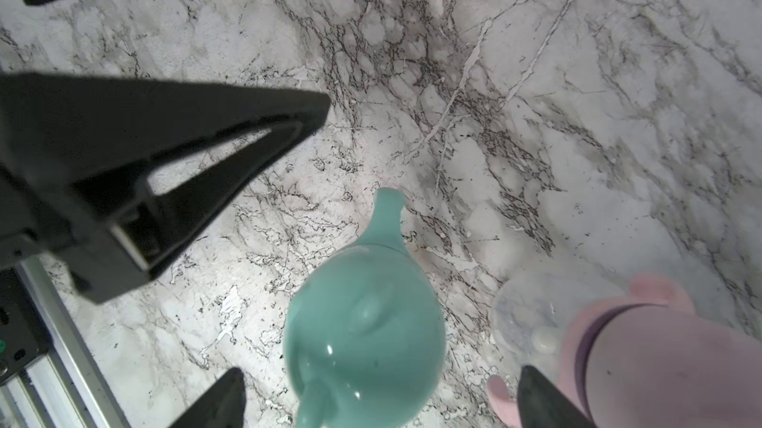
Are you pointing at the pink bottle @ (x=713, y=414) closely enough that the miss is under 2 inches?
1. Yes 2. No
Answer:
2. No
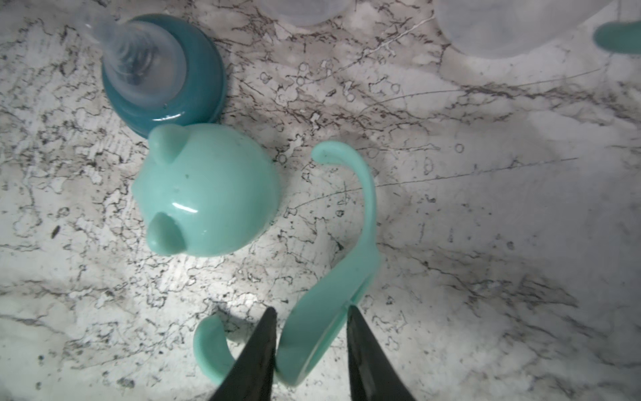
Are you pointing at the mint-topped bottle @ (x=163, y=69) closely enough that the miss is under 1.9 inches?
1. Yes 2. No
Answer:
2. No
